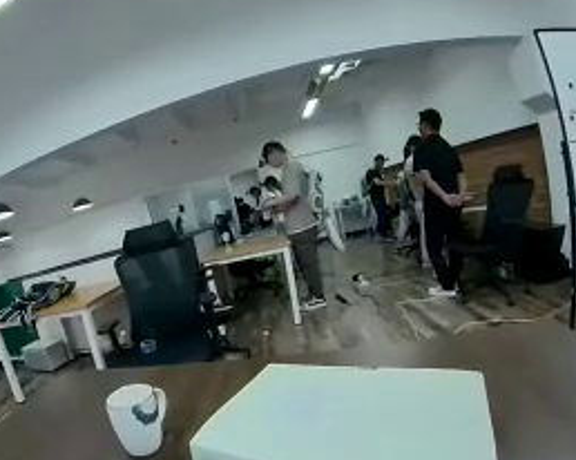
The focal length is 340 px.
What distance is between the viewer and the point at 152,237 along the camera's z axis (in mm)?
1913

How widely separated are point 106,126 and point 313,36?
1910 mm

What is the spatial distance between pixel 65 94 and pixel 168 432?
3350mm

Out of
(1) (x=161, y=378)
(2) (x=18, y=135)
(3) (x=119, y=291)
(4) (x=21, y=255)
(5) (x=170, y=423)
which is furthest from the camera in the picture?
(4) (x=21, y=255)

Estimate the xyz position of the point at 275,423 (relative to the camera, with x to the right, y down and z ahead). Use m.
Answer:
(0.000, 0.226, 0.376)

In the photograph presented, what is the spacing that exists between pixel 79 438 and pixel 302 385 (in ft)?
1.298

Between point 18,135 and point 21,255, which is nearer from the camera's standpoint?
point 18,135

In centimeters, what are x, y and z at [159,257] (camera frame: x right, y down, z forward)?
(-73.5, 14.8, 189.9)

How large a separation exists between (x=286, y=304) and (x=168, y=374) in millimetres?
3048

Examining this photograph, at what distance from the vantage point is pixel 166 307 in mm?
1853

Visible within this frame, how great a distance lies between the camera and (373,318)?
9.569 feet

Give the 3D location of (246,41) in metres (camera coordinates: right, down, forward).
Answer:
(-0.237, -1.574, 2.832)

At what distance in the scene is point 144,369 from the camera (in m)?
0.722

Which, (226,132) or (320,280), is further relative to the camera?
(226,132)

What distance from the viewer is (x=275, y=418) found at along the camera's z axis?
387 millimetres

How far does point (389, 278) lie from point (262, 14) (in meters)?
2.930

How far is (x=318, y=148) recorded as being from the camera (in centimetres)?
587.3

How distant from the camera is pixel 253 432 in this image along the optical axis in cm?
36.0

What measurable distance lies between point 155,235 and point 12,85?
2.570 meters

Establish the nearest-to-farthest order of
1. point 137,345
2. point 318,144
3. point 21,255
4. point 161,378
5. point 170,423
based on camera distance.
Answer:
point 170,423
point 161,378
point 137,345
point 21,255
point 318,144

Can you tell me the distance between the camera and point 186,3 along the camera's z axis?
278.1cm

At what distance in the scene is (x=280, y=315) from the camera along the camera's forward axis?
10.967 feet
